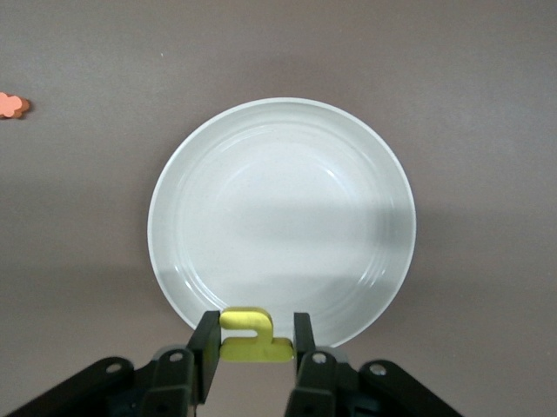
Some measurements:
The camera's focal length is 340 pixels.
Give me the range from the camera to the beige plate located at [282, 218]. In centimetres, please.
Approximately 26.8 centimetres.

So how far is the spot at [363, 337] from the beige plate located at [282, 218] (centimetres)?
Approximately 13.1 centimetres.

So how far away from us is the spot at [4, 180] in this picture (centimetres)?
Approximately 25.0 centimetres.

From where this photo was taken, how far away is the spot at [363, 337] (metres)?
Approximately 0.296 metres.

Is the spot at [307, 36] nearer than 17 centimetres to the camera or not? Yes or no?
No.

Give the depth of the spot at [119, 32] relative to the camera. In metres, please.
Approximately 0.240 metres.

